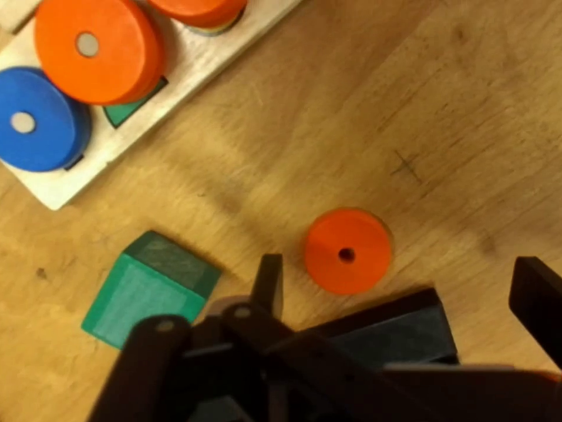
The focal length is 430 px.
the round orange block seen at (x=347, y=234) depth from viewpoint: 165 mm
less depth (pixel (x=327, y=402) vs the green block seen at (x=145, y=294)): pixel (x=327, y=402)
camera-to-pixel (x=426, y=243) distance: 175 mm
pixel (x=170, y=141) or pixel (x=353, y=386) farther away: pixel (x=170, y=141)
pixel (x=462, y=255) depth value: 175 mm
